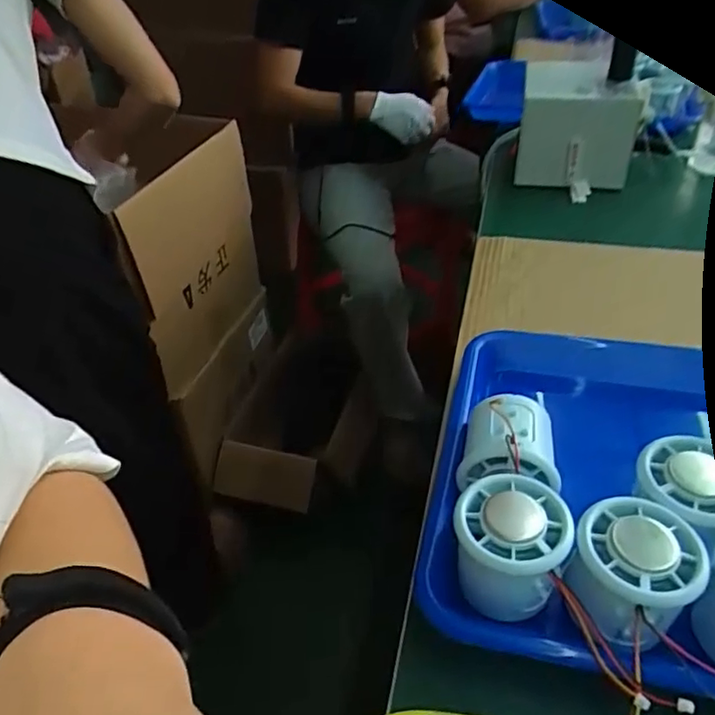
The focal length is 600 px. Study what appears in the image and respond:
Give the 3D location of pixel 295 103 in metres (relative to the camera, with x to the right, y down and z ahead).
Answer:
(-0.117, -0.478, 1.126)

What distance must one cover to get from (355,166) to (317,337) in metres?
0.374

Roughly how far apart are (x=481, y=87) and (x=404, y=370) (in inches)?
22.69

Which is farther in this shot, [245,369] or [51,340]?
[245,369]

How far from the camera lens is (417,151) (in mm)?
1227

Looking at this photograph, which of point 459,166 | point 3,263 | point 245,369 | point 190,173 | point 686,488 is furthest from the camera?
point 459,166

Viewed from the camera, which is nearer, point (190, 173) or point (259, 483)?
point (190, 173)

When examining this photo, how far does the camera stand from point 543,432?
353mm

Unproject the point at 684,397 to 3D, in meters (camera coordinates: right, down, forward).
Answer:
(0.236, 0.029, 0.431)

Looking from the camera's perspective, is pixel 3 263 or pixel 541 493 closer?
pixel 541 493

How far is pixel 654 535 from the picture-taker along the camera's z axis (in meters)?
0.281

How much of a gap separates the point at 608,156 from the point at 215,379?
29.63 inches

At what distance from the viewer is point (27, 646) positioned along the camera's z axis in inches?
6.48

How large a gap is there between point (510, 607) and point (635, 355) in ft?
0.728

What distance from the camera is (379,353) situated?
4.300 ft

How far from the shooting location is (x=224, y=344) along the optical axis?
1.124 m

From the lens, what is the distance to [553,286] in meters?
0.572

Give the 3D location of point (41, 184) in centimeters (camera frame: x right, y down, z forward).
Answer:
(-25.6, -14.0, 48.4)

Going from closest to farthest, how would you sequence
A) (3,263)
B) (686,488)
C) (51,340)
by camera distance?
1. (686,488)
2. (3,263)
3. (51,340)

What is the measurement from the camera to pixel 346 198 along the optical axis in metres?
1.260

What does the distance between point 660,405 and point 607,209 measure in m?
0.323

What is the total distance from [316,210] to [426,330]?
0.365 metres

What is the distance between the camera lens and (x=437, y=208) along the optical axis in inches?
53.86
